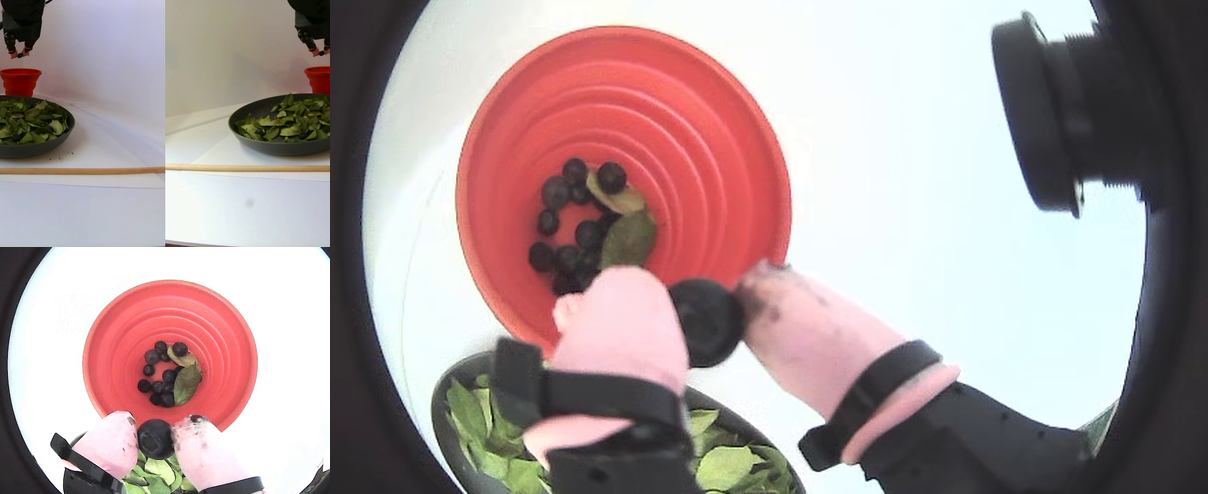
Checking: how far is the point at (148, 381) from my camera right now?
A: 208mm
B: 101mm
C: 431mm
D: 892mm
A
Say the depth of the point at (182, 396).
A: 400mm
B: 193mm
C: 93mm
B
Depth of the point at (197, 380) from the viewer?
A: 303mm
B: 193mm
B
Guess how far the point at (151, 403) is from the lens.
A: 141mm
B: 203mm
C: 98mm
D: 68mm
B
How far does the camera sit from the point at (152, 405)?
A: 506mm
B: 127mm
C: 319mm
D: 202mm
D
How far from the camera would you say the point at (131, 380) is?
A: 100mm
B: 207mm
B
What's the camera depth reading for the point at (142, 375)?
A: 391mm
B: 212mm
B
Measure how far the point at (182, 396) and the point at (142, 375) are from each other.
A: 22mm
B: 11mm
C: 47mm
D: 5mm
C
